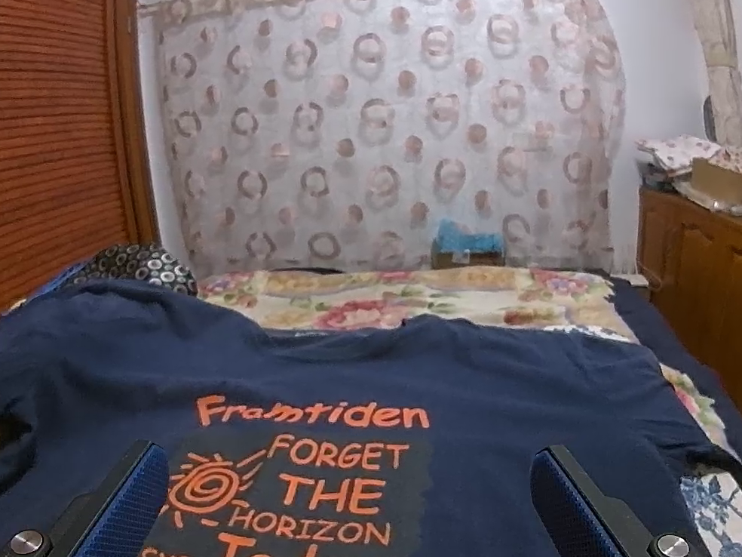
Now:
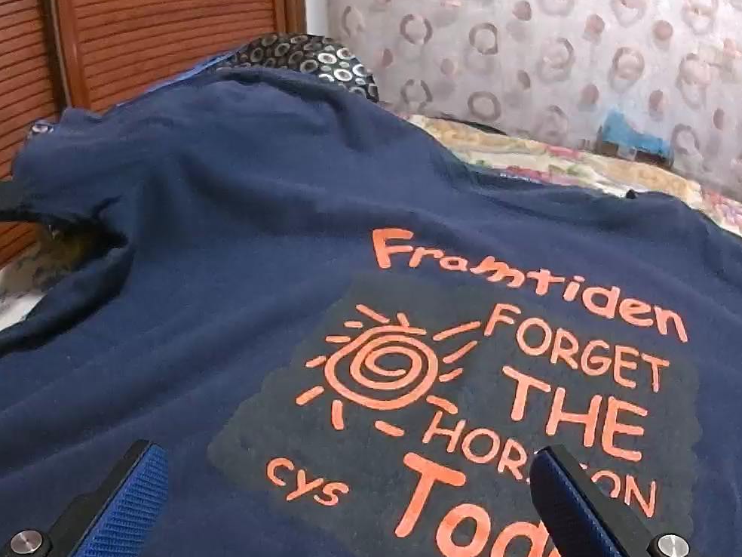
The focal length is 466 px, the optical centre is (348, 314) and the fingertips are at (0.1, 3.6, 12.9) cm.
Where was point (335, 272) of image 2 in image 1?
[172, 433]
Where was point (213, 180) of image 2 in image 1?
[84, 377]
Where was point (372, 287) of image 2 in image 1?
[197, 440]
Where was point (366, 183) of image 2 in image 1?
[190, 364]
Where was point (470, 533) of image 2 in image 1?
out of view
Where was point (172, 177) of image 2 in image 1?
[56, 378]
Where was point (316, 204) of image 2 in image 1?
[156, 387]
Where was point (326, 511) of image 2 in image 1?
out of view
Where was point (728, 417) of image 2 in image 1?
[454, 469]
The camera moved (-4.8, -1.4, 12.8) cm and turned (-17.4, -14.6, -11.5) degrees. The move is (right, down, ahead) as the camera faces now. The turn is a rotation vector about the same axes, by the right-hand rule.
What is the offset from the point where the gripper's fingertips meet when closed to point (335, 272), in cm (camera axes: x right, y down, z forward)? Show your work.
Match in image 1: (172, 433)
Lens distortion: too large to triangulate
Depth ≈ 27.1 cm
Right of the camera = (x − centre x) × depth / focal length = (335 − 348) × 27.1 / 466 = -0.8 cm
Down from the camera = (y − centre y) × depth / focal length = (272 − 314) × 27.1 / 466 = -2.4 cm
From the fingertips = (right, down, depth) − fingertips = (-0.8, -2.4, 27.1) − (0.1, 3.6, 12.9) = (-0.9, -6.0, 14.2) cm
Between the fingers? no
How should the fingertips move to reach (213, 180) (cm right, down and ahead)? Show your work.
Match in image 1: (84, 377)
Lens distortion: too large to triangulate
Depth ≈ 29.8 cm
Right of the camera ≈ -9.1 cm
Down from the camera ≈ -9.1 cm
From the fingertips = (right, down, depth) − fingertips = (-9.1, -9.1, 29.8) − (0.1, 3.6, 12.9) = (-9.2, -12.7, 16.9) cm
Between the fingers? no
